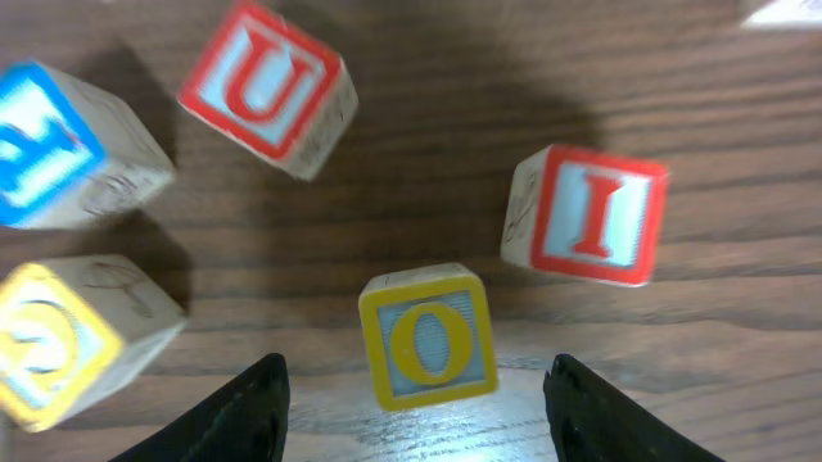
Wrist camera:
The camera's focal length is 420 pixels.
Operator: Using column numbers that increase to the right, is the column of the pale block near column 266, row 90 the smaller number compared with the yellow lettered cube near column 424, row 306?
Robot: yes
Operator: If only the right half of the picture were blacked out, would the pale block near column 266, row 90 be mostly blacked out too?
Robot: no
